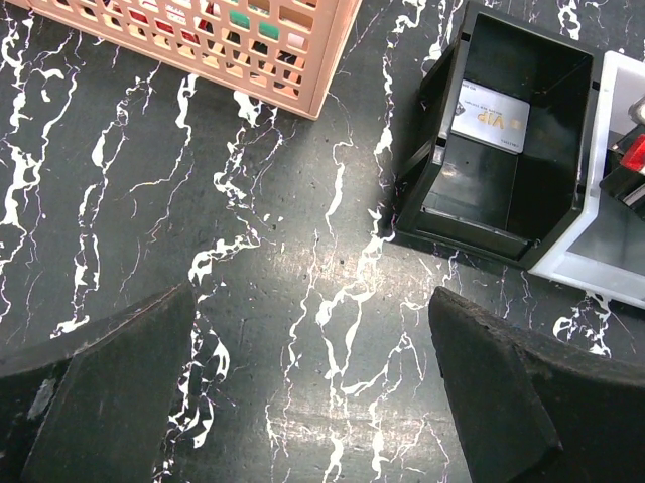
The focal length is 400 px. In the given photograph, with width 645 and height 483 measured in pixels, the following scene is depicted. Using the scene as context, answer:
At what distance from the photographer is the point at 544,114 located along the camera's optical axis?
0.349 m

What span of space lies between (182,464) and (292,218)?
0.206 metres

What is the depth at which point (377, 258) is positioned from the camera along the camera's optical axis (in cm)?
33.7

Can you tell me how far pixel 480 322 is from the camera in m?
0.103

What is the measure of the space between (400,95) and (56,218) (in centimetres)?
31.1

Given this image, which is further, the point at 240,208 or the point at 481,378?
the point at 240,208

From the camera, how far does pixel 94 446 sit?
82 mm

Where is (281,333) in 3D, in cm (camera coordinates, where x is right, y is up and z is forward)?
(-2.7, -7.2, 31.6)

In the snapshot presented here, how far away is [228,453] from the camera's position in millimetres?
297

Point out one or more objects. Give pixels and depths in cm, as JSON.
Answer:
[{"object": "light card", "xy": [491, 115], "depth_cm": 36.7}]

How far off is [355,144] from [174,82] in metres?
0.165

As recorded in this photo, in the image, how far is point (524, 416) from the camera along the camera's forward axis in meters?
0.080

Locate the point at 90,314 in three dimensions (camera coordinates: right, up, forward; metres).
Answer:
(-0.172, -0.054, 0.299)

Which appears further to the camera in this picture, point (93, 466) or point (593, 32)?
point (593, 32)

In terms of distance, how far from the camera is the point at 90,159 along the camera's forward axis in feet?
1.041

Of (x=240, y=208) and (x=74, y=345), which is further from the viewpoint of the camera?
(x=240, y=208)

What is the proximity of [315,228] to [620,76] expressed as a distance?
0.906 feet

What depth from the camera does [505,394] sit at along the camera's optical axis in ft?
0.290
